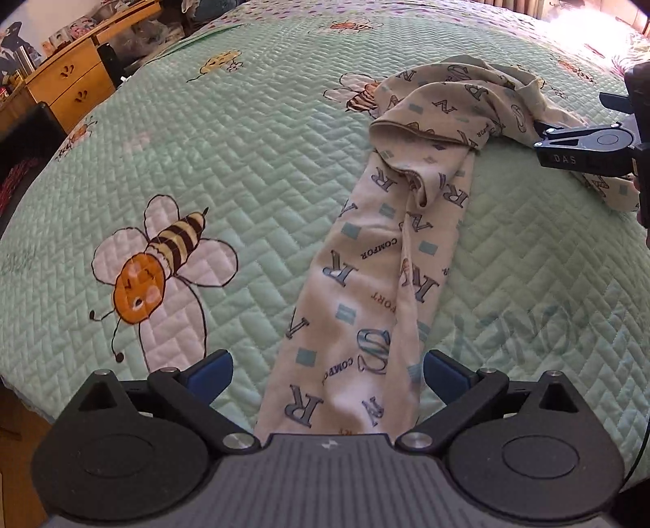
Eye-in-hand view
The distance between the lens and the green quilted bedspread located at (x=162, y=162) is 295 millimeters.
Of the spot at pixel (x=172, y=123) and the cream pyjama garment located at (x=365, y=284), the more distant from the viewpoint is the spot at pixel (x=172, y=123).
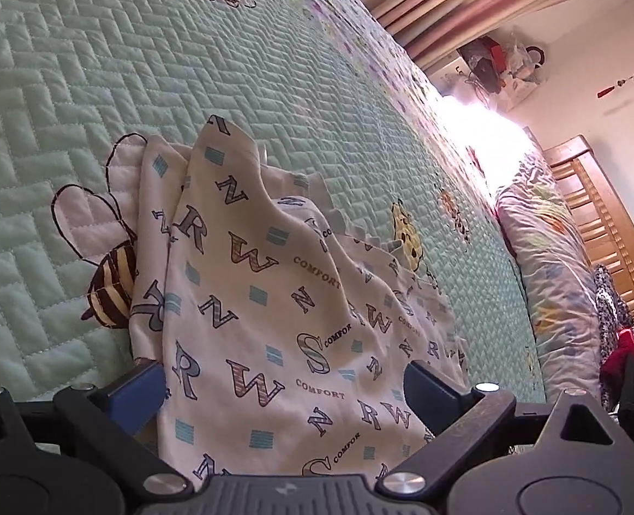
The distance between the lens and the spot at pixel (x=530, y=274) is 1056 millimeters.
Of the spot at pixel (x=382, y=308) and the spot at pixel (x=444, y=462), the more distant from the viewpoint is the spot at pixel (x=382, y=308).
